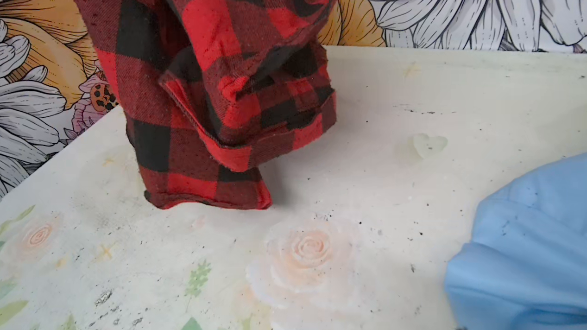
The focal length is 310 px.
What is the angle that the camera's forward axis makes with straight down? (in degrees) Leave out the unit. 48
